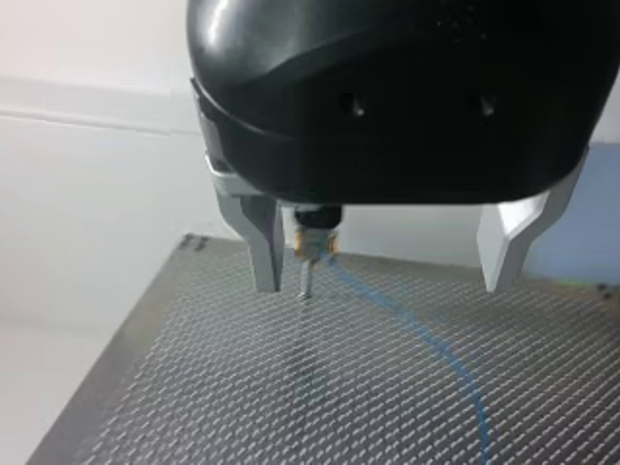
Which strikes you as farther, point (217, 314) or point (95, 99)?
point (95, 99)

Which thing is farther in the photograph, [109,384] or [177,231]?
[177,231]

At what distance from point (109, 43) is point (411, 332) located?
3.802 feet

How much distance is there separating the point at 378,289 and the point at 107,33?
1054mm

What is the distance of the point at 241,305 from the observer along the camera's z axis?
0.94 m

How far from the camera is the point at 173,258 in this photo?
1044 millimetres

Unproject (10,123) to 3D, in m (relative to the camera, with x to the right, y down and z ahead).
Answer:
(-0.765, -0.280, 1.566)

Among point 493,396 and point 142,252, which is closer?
point 493,396

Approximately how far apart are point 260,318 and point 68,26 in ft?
3.58

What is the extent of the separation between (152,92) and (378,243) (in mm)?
736

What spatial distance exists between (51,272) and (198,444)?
126.9 cm

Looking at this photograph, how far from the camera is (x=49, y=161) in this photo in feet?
5.26

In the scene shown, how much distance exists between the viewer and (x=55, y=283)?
1.80 m

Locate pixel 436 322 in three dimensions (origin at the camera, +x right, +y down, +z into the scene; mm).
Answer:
(202, 143, 924)

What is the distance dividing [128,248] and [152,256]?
0.07m

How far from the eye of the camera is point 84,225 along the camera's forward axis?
5.529ft

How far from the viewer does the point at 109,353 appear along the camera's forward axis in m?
0.82

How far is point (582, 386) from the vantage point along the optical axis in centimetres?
81.3

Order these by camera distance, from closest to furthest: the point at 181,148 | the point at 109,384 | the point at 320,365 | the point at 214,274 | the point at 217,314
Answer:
the point at 109,384
the point at 320,365
the point at 217,314
the point at 214,274
the point at 181,148

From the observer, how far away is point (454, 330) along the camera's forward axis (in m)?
0.91

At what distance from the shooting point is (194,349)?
0.83 m

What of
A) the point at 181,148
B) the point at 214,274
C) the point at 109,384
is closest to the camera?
the point at 109,384

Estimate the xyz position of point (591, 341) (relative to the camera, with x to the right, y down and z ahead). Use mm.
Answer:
(443, 172, 903)
